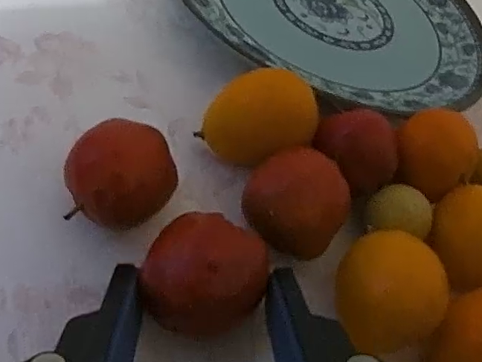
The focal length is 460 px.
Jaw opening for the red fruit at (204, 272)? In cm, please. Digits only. 3.0
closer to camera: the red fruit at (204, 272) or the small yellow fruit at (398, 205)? red fruit
